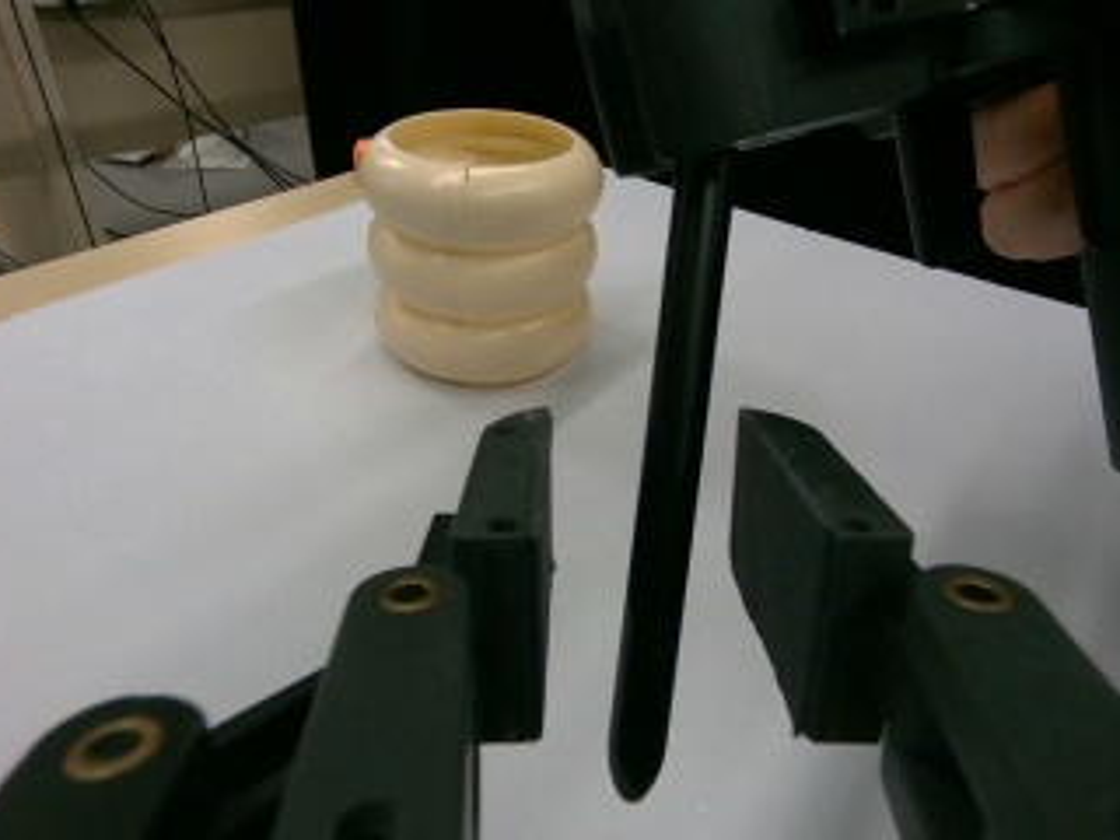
Q: Would you say the cream holder seen at 484,180 is wider than 5cm? Answer yes or no.
A: yes
